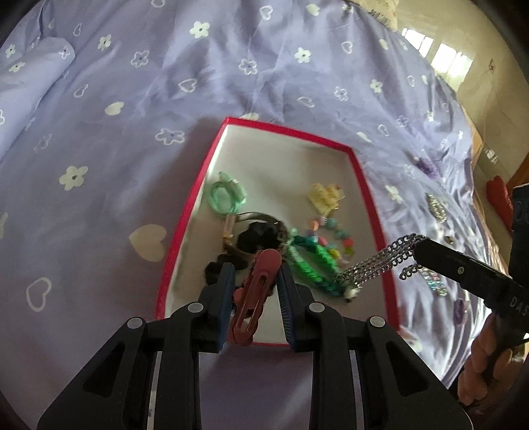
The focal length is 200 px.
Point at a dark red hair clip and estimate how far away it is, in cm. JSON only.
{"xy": [256, 291], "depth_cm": 10.9}
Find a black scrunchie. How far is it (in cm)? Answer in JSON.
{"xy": [254, 238], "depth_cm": 17.8}
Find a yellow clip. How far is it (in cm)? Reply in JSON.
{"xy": [325, 196], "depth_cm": 22.3}
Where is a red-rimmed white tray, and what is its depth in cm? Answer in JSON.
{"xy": [363, 185], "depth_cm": 25.5}
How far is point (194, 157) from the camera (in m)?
0.24
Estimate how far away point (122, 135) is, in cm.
22.7
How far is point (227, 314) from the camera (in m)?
0.09
